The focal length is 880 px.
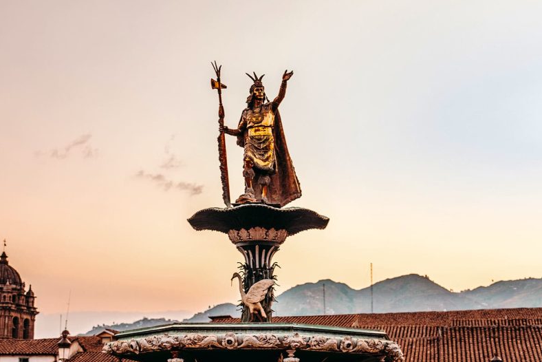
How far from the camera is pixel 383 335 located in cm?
1442

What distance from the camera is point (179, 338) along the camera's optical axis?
1320cm

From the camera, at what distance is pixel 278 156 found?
17.0 meters

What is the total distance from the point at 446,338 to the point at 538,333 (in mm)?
5009

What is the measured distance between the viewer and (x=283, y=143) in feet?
55.8

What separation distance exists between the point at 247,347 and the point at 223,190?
452cm

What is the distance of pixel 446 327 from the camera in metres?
51.5

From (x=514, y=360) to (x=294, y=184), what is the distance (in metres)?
32.8

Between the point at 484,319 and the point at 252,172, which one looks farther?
the point at 484,319

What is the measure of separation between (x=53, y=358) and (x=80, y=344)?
12.6 ft

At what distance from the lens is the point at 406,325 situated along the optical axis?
55.7 meters

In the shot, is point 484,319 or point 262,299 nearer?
point 262,299

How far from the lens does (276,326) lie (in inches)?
512

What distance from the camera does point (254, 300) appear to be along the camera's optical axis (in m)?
14.7

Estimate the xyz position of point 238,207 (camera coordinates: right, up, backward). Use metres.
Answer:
(-0.58, -0.47, -15.72)

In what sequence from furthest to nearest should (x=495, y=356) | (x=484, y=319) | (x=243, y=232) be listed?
(x=484, y=319) > (x=495, y=356) > (x=243, y=232)

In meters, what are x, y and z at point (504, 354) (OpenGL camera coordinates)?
(12.29, -9.11, -46.85)

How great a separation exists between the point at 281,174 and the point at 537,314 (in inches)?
2230

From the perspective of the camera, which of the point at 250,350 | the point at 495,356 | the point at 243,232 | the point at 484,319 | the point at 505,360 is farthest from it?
the point at 484,319

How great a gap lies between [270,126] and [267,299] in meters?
3.34

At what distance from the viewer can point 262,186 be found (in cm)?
1661

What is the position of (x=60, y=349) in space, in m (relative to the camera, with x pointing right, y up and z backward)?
(-6.83, -5.49, -28.60)

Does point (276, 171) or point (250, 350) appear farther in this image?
point (276, 171)
